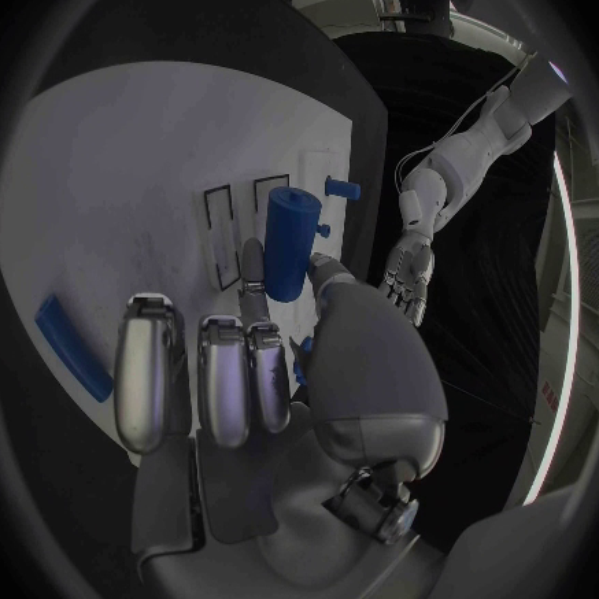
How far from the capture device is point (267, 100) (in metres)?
0.115

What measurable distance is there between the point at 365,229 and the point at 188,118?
47.5 centimetres

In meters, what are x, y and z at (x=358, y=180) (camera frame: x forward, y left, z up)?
(0.337, -0.122, 0.194)

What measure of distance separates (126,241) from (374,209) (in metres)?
0.594

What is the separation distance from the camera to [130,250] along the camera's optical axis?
0.237ft

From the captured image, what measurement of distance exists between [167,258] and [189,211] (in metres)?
0.027

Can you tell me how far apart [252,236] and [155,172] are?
7.4cm

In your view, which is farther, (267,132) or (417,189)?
(417,189)

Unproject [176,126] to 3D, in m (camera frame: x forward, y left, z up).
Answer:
(0.072, 0.068, 0.078)

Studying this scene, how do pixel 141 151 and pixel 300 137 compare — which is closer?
pixel 141 151

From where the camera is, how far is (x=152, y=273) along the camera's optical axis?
0.284 ft

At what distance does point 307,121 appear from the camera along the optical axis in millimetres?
161

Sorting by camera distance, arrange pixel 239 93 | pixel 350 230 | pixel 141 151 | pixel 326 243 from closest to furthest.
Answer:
1. pixel 141 151
2. pixel 239 93
3. pixel 326 243
4. pixel 350 230

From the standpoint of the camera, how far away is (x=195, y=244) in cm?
10.7

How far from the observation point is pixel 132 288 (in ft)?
0.253

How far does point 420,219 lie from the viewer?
314 millimetres

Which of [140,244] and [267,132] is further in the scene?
[267,132]

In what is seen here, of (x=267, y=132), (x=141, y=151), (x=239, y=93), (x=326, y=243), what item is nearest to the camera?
(x=141, y=151)

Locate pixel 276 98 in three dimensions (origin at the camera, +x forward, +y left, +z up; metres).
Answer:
(0.121, 0.018, 0.137)

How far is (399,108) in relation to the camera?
84.1 cm

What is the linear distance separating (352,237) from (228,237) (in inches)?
13.05

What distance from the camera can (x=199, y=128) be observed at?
83mm

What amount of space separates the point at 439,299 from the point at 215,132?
1003 millimetres
